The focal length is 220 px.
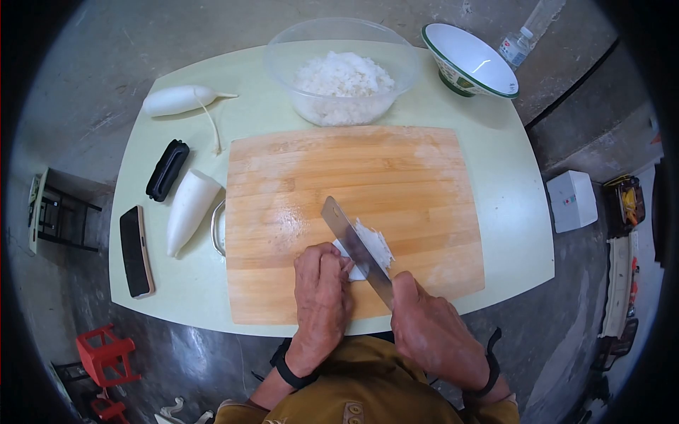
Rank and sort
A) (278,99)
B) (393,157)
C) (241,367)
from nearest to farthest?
(393,157) < (278,99) < (241,367)

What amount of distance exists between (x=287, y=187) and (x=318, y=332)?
7.48 inches

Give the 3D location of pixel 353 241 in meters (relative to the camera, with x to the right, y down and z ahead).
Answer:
(0.019, 0.036, 0.269)

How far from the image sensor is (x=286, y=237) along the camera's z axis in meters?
0.277

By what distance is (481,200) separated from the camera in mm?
317

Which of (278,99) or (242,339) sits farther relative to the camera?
(242,339)

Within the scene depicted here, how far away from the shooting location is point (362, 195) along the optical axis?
293mm

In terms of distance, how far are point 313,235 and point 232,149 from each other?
0.617ft

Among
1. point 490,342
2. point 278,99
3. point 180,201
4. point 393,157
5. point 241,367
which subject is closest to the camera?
point 490,342

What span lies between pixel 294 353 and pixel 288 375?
35 mm

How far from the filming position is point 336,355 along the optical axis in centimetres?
32.5

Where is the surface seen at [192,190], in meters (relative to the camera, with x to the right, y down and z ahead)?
(-0.198, -0.030, 0.250)

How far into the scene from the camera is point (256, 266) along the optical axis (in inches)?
10.52

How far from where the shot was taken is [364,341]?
35.2 centimetres

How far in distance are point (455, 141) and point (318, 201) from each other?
25.5 centimetres

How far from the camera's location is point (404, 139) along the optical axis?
317 mm

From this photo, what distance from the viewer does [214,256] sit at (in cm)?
28.1

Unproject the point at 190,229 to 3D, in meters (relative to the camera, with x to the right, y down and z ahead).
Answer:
(-0.216, 0.025, 0.267)

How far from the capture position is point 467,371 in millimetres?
131

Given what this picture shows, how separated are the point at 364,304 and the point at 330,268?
8.6 cm

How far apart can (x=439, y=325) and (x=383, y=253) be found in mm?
125

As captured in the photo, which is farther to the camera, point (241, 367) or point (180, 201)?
point (241, 367)
